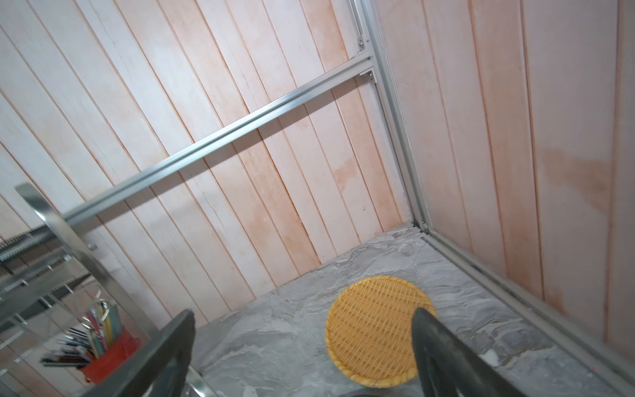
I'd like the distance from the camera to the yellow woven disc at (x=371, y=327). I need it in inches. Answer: 14.5
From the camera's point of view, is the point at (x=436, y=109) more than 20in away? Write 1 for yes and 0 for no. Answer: 0
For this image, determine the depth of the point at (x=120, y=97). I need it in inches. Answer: 18.3
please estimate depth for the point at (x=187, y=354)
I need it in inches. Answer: 3.0
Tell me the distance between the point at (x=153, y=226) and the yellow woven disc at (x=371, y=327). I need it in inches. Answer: 20.6
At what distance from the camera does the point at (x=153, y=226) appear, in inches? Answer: 21.3
